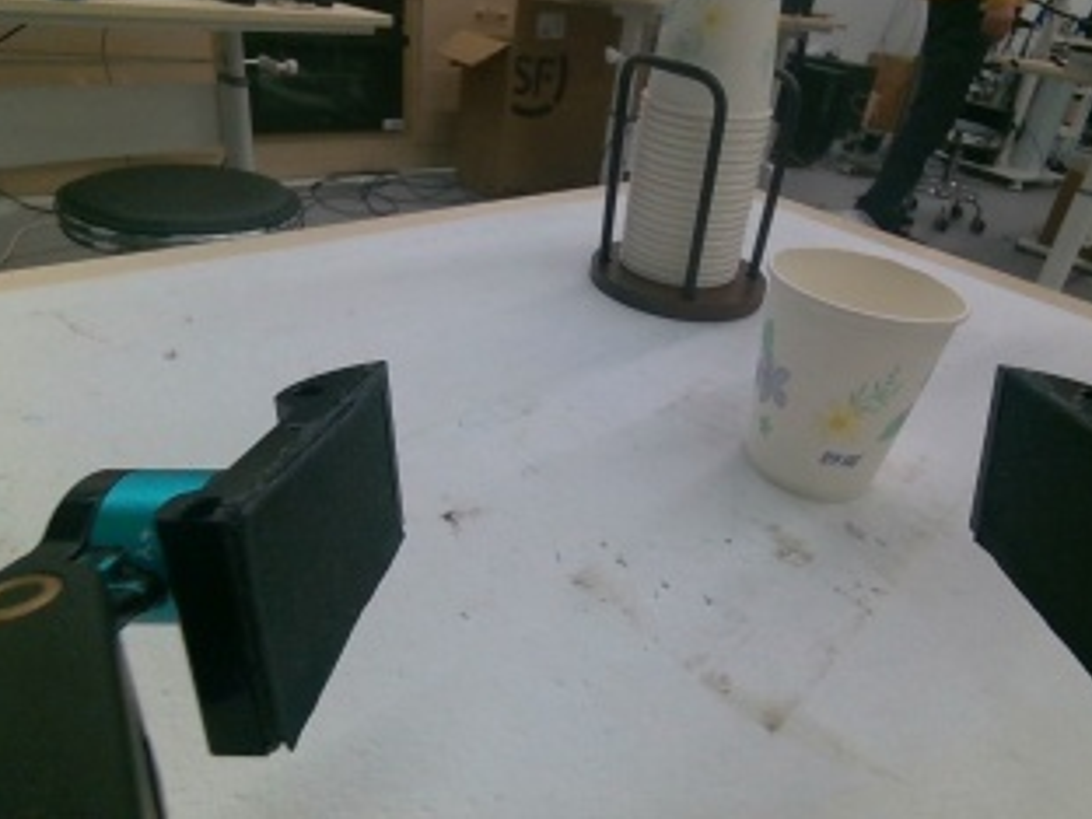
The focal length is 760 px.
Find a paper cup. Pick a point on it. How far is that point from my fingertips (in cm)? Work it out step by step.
Where the fingertips would meet: at (684, 449), depth ≈ 11.4 cm
Paper cup: at (845, 397), depth ≈ 26.5 cm
Forward = object depth − fingertip depth = 26.5 − 11.4 = 15.1 cm
Right of the fingertips ≈ 6.9 cm
Down from the fingertips ≈ -0.8 cm
Total distance = √(forward² + right² + down²) = √(15.1² + 6.9² + (-0.8)²) = 16.6 cm
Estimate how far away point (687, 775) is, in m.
0.184
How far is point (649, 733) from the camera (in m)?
0.193
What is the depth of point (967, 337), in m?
0.473
